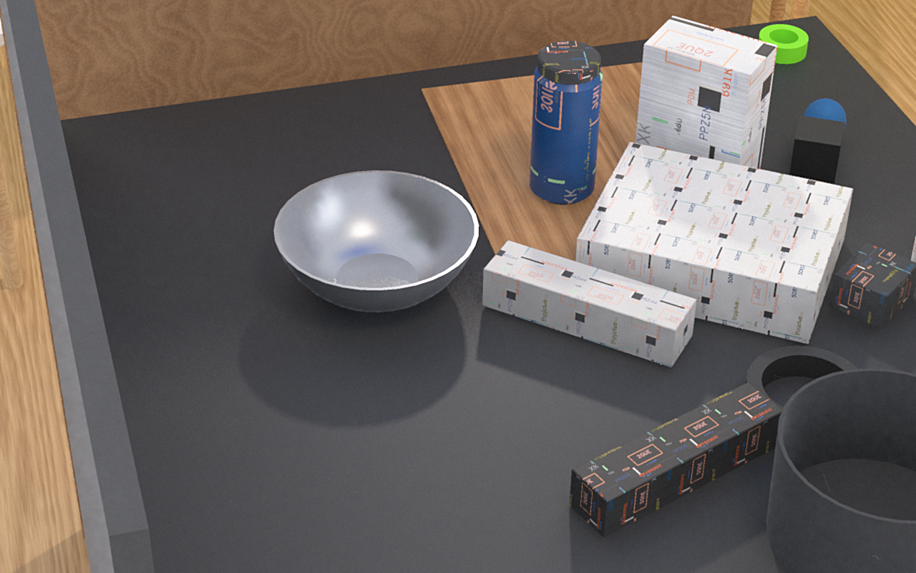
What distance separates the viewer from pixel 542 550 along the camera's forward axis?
4.519 ft

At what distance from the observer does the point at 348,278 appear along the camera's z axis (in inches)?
64.50

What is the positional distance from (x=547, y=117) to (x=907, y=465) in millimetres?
470

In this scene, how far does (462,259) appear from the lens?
1569mm

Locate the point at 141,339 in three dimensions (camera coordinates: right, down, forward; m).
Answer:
(-0.276, 0.046, 1.572)

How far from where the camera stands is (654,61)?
168.8 centimetres

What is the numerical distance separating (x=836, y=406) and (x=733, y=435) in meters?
0.08

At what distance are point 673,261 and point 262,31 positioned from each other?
2.282ft

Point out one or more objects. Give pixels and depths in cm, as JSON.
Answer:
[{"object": "block", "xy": [816, 149], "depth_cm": 175.9}]

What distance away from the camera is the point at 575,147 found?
1692mm

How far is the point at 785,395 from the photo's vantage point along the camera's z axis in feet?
5.00

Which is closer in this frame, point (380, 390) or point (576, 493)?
point (576, 493)

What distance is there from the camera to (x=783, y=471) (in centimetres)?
133.2

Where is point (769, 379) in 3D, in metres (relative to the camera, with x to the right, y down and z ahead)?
(0.265, 0.080, 1.534)

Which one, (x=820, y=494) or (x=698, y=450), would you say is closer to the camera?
(x=820, y=494)

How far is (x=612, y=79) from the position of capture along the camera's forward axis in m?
1.92

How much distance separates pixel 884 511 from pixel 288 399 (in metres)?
0.49

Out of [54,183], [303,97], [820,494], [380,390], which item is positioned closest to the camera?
[54,183]
